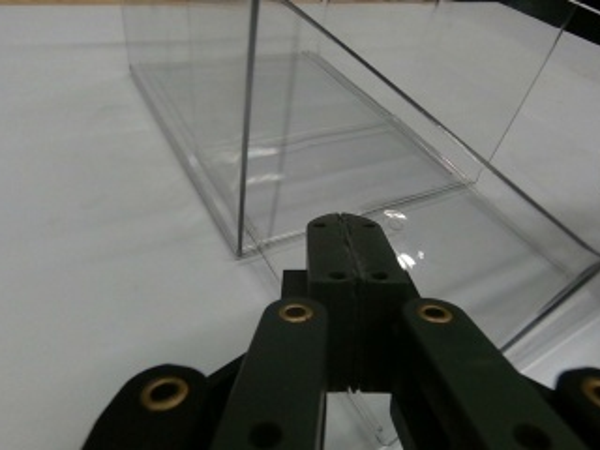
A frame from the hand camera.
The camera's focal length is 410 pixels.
Q1. please estimate depth for the spot at 462,330
(in centimeters)
A1. 6.6 cm

Q2. please estimate depth for the spot at 510,332
(in centimeters)
A2. 17.6 cm

Q3. please estimate depth for the spot at 252,212
(in centimeters)
A3. 20.4 cm

Q4. please estimate depth for the spot at 289,115
(in centimeters)
A4. 28.2 cm

